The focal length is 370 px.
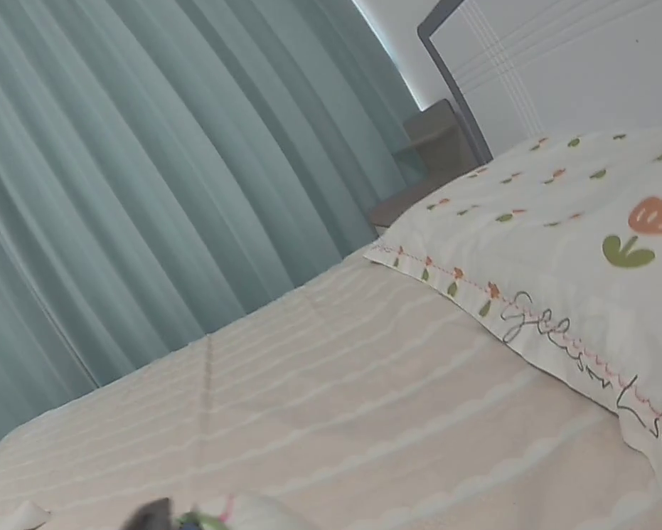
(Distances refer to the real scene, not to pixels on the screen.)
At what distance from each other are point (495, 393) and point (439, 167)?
3.433 feet

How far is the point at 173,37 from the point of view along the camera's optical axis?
1157mm

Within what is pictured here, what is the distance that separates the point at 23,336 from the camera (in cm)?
121.7

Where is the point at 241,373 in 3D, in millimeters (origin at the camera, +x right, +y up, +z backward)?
(-156, -197, -638)

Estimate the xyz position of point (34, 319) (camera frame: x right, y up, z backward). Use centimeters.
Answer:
(-125.1, -21.0, -121.8)

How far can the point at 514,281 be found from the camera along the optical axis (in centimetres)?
37.4

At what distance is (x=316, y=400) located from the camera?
1.461ft

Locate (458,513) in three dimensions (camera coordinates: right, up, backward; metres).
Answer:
(0.099, -0.162, -0.227)

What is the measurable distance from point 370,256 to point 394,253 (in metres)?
0.13

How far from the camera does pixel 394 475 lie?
28.5cm

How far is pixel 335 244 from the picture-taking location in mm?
1390

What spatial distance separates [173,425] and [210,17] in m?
1.34

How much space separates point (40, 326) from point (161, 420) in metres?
1.13

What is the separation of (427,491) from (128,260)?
4.325 ft

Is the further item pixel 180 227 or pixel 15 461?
pixel 180 227

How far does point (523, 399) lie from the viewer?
300 mm

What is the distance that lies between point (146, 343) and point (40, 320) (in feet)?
1.68

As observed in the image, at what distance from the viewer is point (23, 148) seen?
1106mm

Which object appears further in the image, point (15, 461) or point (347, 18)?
point (347, 18)

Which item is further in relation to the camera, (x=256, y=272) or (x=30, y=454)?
(x=256, y=272)

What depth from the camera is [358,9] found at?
1234mm
